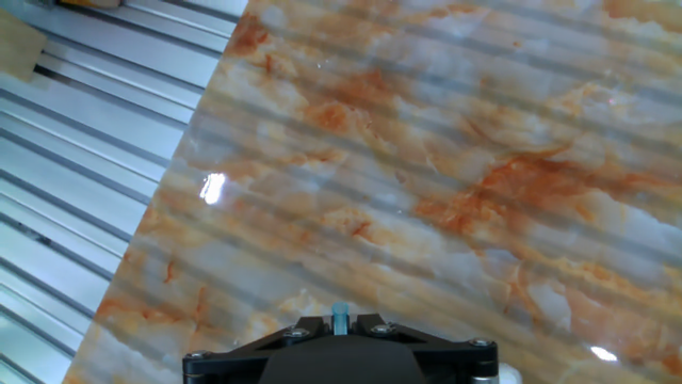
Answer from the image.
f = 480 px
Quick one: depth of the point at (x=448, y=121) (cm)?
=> 41.5 cm
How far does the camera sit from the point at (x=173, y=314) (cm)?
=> 44.1 cm
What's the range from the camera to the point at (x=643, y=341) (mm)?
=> 348 mm
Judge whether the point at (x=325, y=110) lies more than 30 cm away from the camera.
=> yes
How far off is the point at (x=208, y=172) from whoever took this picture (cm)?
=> 46.2 cm
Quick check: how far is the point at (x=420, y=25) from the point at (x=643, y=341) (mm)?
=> 312 mm
